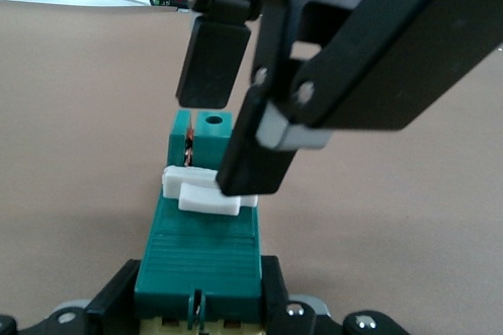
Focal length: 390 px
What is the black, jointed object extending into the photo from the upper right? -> A robotic gripper
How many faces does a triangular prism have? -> Five
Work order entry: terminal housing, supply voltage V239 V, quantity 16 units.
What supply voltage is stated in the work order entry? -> V239 V
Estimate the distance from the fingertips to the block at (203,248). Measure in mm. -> approximately 33 mm
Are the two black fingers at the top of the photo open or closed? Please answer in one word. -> Open
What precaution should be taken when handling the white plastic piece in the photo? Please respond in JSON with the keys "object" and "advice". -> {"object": "white plastic piece", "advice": "Grip it gently and avoid applying excessive force."}
